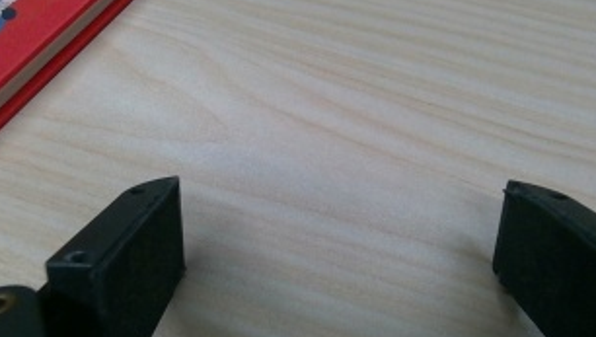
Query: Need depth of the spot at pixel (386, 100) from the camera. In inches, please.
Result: 5.0 in.
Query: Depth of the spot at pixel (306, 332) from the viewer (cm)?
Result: 9.5 cm.
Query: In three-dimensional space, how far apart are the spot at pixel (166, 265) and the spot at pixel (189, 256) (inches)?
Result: 0.9 in.
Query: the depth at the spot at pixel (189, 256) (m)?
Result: 0.103 m.
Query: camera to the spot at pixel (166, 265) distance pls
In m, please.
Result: 0.080 m.
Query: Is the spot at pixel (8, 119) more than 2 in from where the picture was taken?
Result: Yes.
